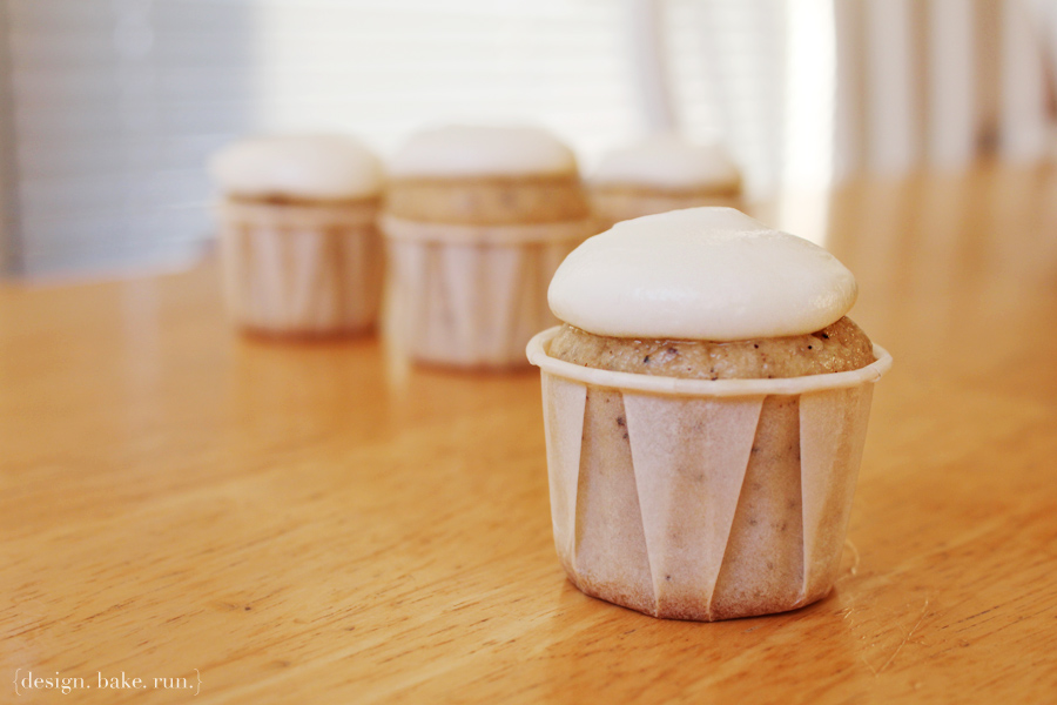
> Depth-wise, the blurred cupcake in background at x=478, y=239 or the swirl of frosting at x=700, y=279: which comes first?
The swirl of frosting.
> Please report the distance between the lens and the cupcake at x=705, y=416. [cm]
Around 26.9 cm.
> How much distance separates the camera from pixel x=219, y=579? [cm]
Around 29.8 cm.
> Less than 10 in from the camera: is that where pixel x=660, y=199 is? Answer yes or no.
No.
